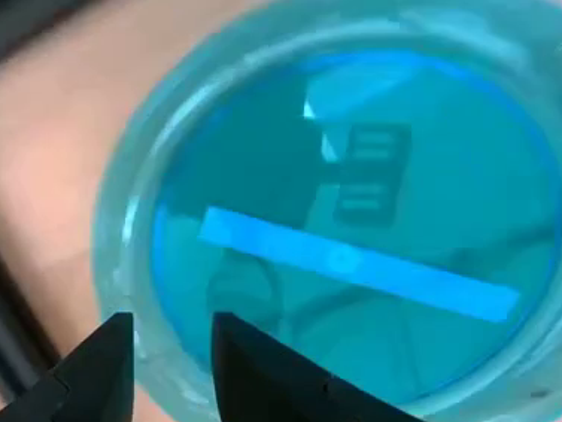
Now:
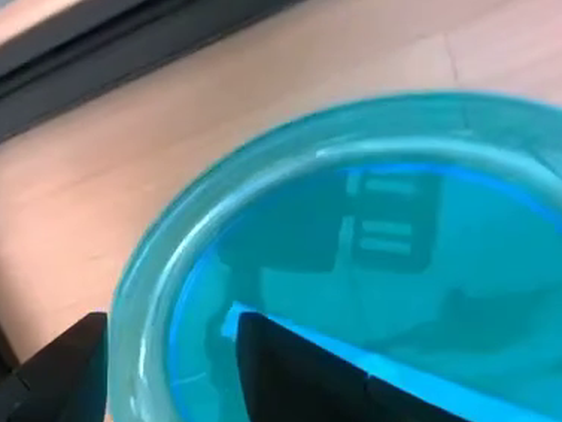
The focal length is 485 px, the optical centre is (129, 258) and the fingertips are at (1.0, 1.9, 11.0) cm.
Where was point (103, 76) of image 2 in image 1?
out of view
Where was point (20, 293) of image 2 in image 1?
[12, 219]
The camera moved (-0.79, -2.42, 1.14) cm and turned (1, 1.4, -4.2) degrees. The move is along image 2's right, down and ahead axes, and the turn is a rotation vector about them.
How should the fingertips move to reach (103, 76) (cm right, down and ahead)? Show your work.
In image 1: out of view, so can't triangulate
Depth ≈ 11.4 cm
Right of the camera = (x - centre x) · depth / focal length = (103 - 129) · 11.4 / 485 = -0.6 cm
Down from the camera = (y - centre y) · depth / focal length = (76 - 258) · 11.4 / 485 = -4.3 cm
From the fingertips = (right, down, depth) - fingertips = (-0.6, -4.3, 11.4) - (1.0, 1.9, 11.0) = (-1.6, -6.2, 0.4) cm
Would closing now pinch that exact spot? no
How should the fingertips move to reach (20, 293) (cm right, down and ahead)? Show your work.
In image 1: (12, 219)
Lens distortion: small
Corrected for the turn = (12, 219) rotated by (-1, -1.4, 4.2) degrees = (2, 218)
Disparity in y = 218 - 293 = -75 px
Pixels from centre = 218 - 258 = -40 px
Depth = (focal length · move down - pixels from centre · move ahead) / disparity = (485 · (-2.42) - (-40) · 1.14) / (-75) = (-1173.7 - (-45.6)) / (-75) = -1128.1 / (-75) = 15.0 cm
Right of the camera = (x - centre x) · depth / focal length = (20 - 129) · 15.0 / 485 = -3.4 cm
Down from the camera = (y - centre y) · depth / focal length = (293 - 258) · 15.0 / 485 = 1.1 cm
From the fingertips = (right, down, depth) - fingertips = (-3.4, 1.1, 15.0) - (1.0, 1.9, 11.0) = (-4.4, -0.8, 4.0) cm
Would closing now pinch that exact spot? no
